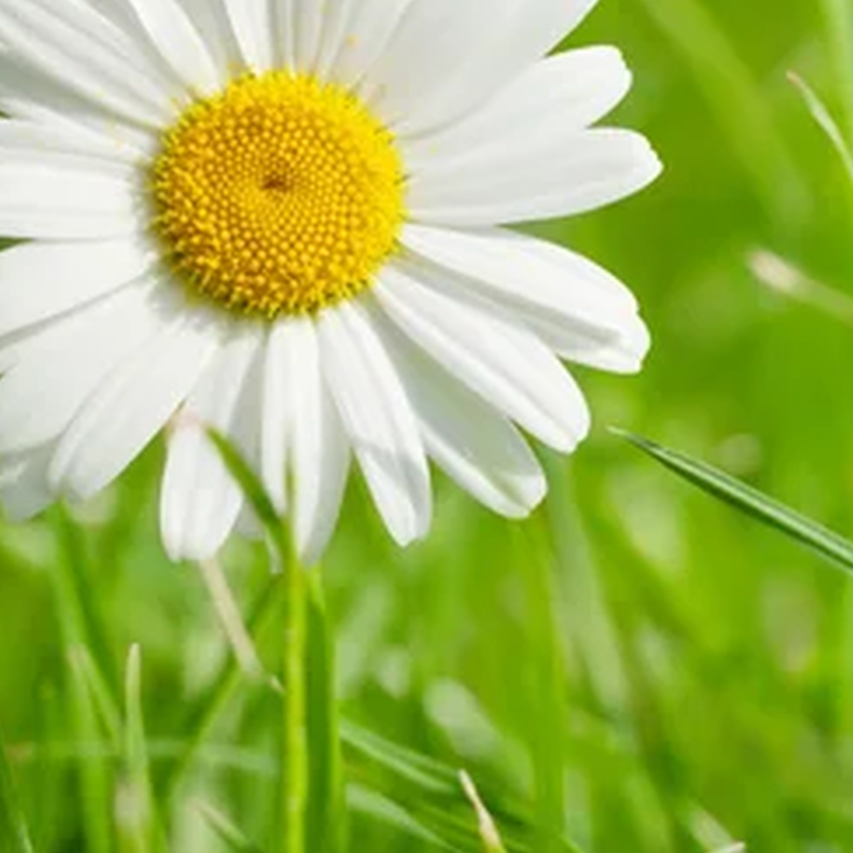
[request] How far off is the flower disc floret from whoever took this picture?
[reply] roughly 8.8in
[request] i need the depth for the daisy flower
[reply] roughly 8.8in
[request] what depth is the surface at (519, 365) at
[reply] roughly 8.7in
[request] What distance separates the surface at (459, 354) from the surface at (337, 260)?
[reply] roughly 0.4in
[request] From the surface at (519, 365), how far is the daisy flower at (274, 187)?
[reply] roughly 0.8in
[request] Between the surface at (106, 326) and the flower disc floret at (277, 194), what's the distance?
[reply] roughly 0.5in
[request] What's the depth to the surface at (337, 260)?
[reply] roughly 8.7in
[request] More than 20in between the camera and the surface at (106, 326)?
[reply] no
